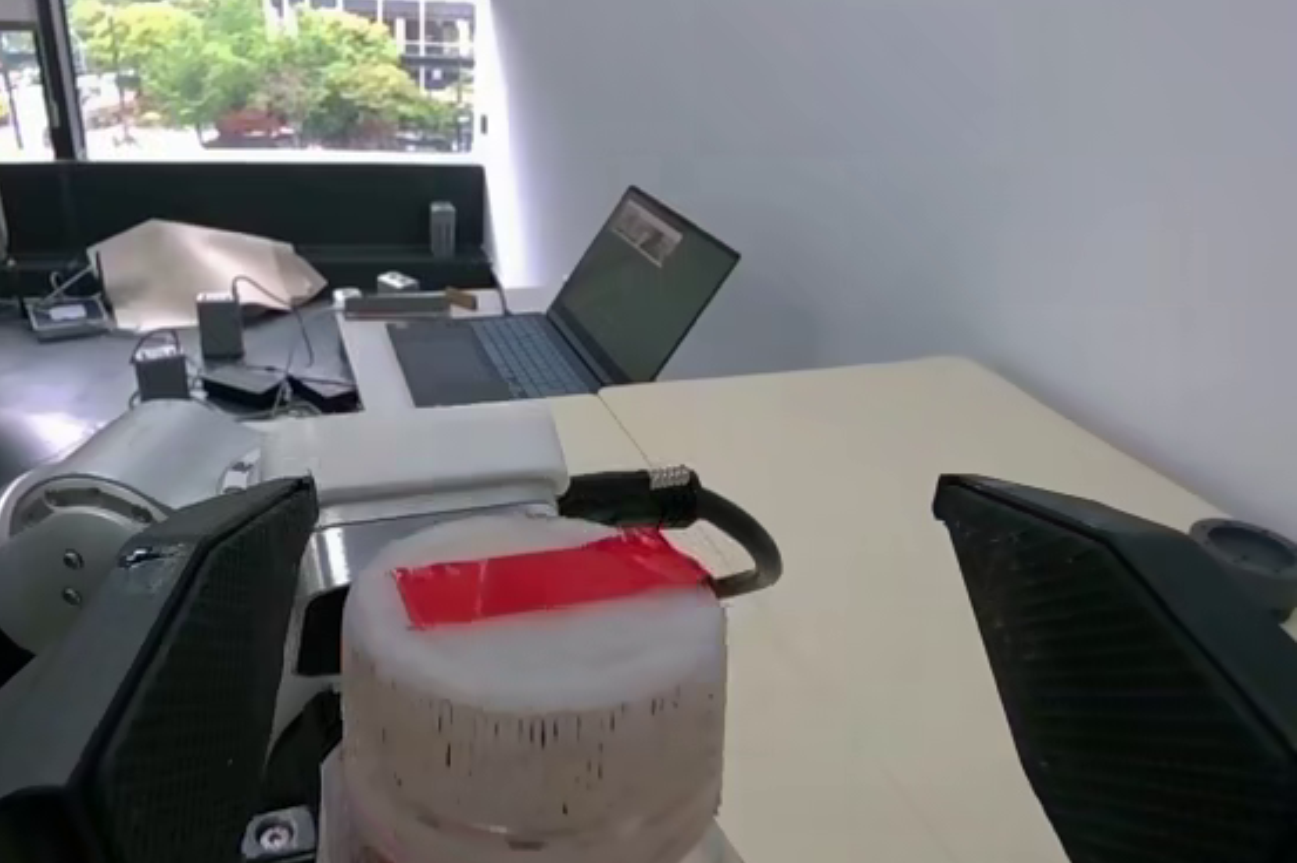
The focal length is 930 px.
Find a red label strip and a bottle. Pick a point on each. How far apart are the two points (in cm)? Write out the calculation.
Red label strip: at (456, 594), depth ≈ 8.8 cm
Bottle: at (524, 782), depth ≈ 7.8 cm
Offset in the image plane ≈ 1.6 cm
Depth offset = 8.8 - 7.8 = 1.0 cm
Distance = √(offset in the image plane² + depth offset²) = √(1.6² + 1.0²) = 1.9 cm
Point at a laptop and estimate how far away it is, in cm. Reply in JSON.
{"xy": [449, 355], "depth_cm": 96.8}
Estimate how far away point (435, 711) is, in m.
0.08
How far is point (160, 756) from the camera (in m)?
0.07
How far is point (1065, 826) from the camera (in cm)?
8.4
